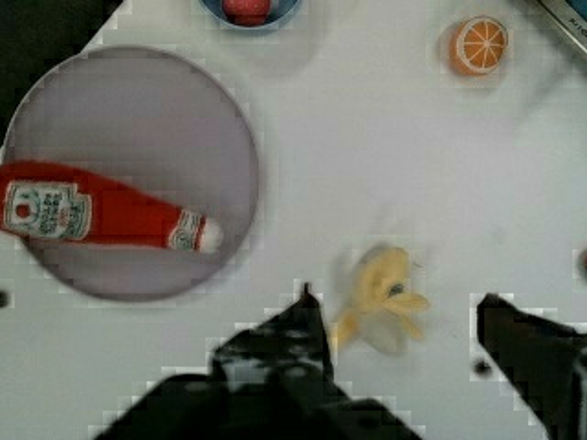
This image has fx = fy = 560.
Q1. Depth estimate for the banana @ [384, 297], please. Give it in mm.
A1. roughly 574 mm

Q2. Find the distance between the banana @ [384, 297] and point [340, 327]. Give it in mm.
A2. roughly 54 mm

Q3. Depth reading at point [340, 327], in mm?
A3. roughly 575 mm

Q4. From this vantage point, how far off is point [571, 281], in mm?
A4. roughly 576 mm

Q5. distance point [424, 288] and point [455, 88]
Give it in mm.
A5. roughly 208 mm

Q6. Estimate the distance from the camera to point [424, 288]. Give it in mm.
A6. roughly 575 mm

